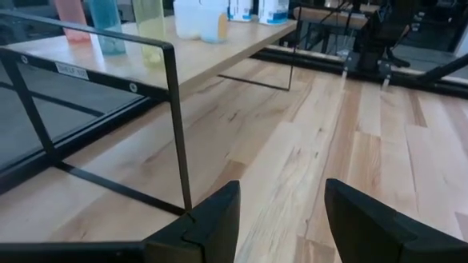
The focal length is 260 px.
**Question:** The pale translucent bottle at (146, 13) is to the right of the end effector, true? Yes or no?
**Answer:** no

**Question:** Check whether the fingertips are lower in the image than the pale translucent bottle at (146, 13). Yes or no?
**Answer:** yes

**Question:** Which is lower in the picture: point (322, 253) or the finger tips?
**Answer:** point (322, 253)

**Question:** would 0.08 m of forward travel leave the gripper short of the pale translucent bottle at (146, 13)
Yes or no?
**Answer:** yes

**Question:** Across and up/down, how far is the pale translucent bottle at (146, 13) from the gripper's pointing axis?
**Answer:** left 0.109 m / up 0.089 m

